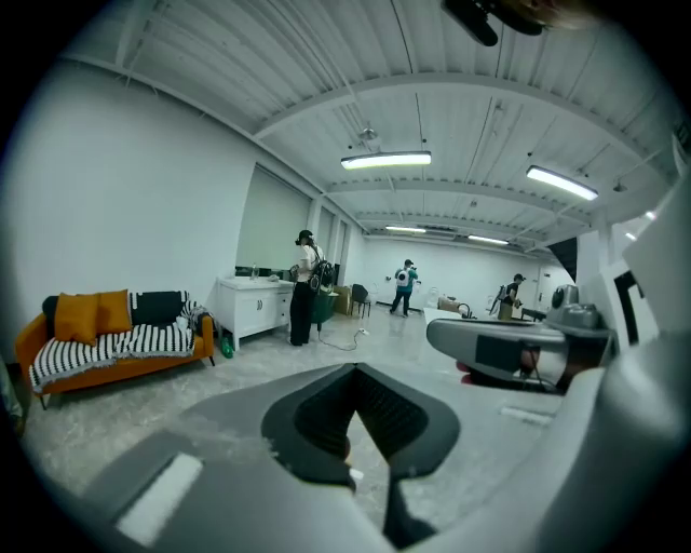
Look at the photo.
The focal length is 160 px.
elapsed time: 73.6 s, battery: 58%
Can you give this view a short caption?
Gripper's view of a large white-walled room
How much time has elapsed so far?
73.6 s
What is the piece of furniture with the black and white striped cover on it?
It is a sofa.
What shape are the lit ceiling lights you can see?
They are long, narrow rectangles.
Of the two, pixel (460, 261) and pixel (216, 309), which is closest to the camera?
pixel (216, 309)
